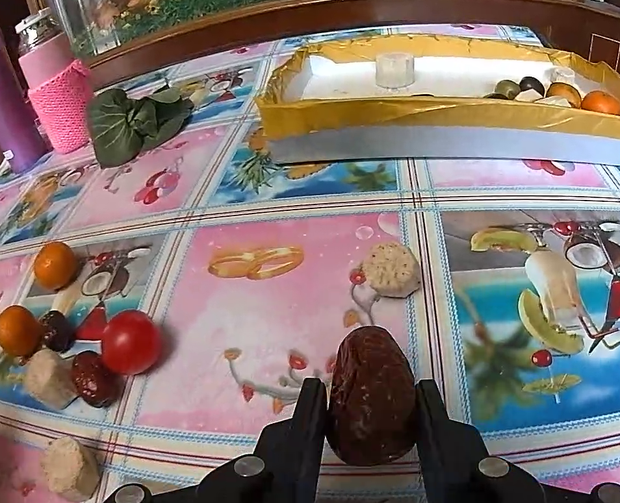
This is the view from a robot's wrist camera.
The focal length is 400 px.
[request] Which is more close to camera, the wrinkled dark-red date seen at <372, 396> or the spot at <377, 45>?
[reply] wrinkled dark-red date seen at <372, 396>
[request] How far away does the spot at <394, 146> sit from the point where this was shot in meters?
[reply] 0.251
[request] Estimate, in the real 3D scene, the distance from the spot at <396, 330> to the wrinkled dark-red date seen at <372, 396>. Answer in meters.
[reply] 0.070
